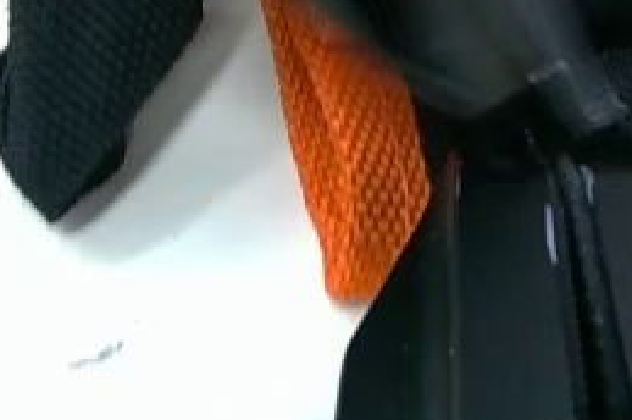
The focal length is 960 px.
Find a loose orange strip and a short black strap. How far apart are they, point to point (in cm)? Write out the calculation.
Loose orange strip: pixel (337, 159), depth ~ 10.0 cm
Short black strap: pixel (91, 50), depth ~ 10.4 cm
Gap across the image ~ 3.0 cm
Depth gap = 10.4 - 10.0 = 0.4 cm
Total distance = sqrt(gap across the image**2 + depth gap**2) = sqrt(3.0**2 + 0.4**2) = 3.0 cm
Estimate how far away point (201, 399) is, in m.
0.096
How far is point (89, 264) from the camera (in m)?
0.102
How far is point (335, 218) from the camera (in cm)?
9.9
